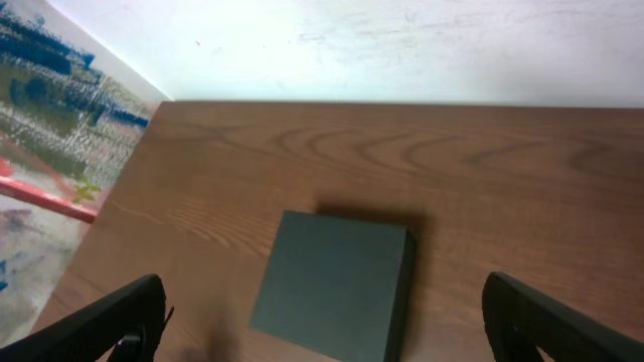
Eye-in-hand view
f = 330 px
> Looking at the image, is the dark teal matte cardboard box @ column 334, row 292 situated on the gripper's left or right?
right
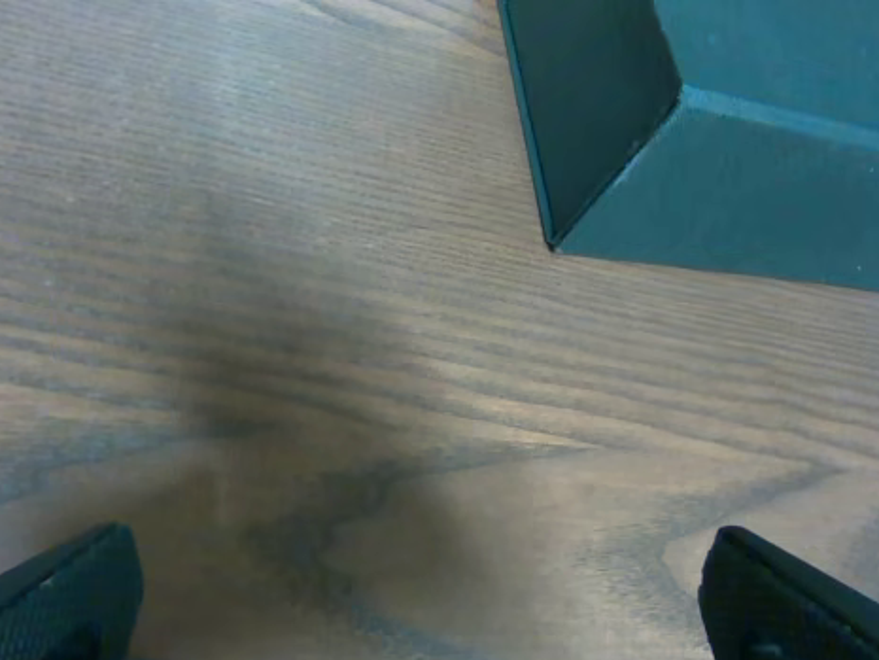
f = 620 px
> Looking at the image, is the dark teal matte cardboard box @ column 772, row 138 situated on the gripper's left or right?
right
